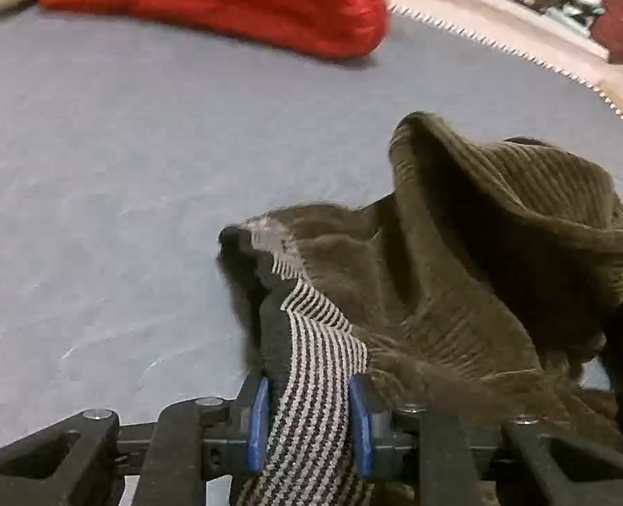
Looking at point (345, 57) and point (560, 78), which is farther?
point (560, 78)

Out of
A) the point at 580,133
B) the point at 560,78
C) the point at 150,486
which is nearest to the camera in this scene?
the point at 150,486

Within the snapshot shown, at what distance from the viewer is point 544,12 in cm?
138.3

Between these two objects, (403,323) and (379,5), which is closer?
(403,323)

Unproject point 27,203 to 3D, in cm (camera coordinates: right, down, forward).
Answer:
(-24.4, -4.4, 39.4)

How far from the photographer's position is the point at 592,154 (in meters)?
0.897

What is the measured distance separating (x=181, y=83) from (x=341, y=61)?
0.330m

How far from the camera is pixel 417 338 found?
1.075ft

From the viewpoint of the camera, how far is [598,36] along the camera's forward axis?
1.356m

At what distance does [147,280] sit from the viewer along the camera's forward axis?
1.219ft

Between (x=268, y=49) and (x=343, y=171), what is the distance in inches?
14.09

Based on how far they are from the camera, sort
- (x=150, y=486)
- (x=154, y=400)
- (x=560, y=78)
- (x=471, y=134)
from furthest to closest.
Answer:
(x=560, y=78)
(x=471, y=134)
(x=154, y=400)
(x=150, y=486)

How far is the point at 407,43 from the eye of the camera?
1061mm

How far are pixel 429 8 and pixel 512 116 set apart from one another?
565 mm

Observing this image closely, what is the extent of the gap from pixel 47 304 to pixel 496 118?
0.795 meters

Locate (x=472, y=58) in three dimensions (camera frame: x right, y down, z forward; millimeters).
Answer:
(383, -467, 1129)

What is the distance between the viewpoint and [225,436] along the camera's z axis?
100mm

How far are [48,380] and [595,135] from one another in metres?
1.131

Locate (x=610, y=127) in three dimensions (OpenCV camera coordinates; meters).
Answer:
(0.749, -0.318, 1.108)

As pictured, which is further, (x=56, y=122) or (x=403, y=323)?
(x=56, y=122)

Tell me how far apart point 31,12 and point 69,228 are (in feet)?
1.962

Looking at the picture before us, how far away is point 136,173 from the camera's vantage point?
46.6 centimetres

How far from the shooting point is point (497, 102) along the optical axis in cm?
93.0
